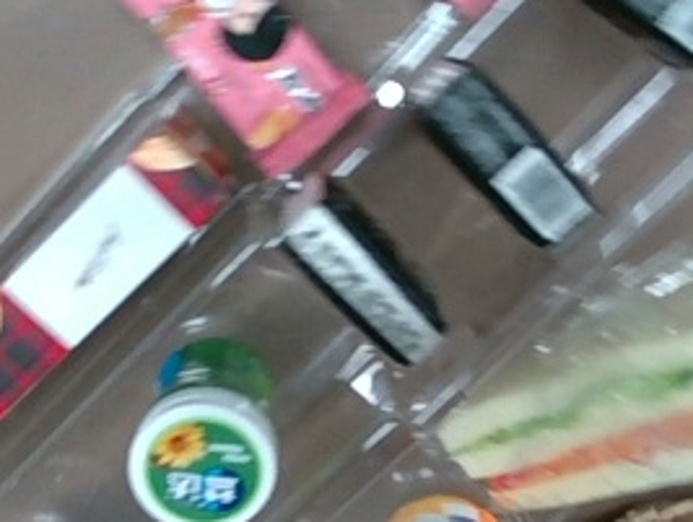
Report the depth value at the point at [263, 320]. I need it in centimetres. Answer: 51
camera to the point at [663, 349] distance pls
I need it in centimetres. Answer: 30
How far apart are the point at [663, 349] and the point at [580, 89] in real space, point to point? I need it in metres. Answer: 0.24
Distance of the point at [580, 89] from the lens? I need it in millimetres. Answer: 516
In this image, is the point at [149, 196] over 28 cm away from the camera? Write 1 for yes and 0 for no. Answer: 1
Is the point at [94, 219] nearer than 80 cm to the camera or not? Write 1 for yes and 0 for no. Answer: 1
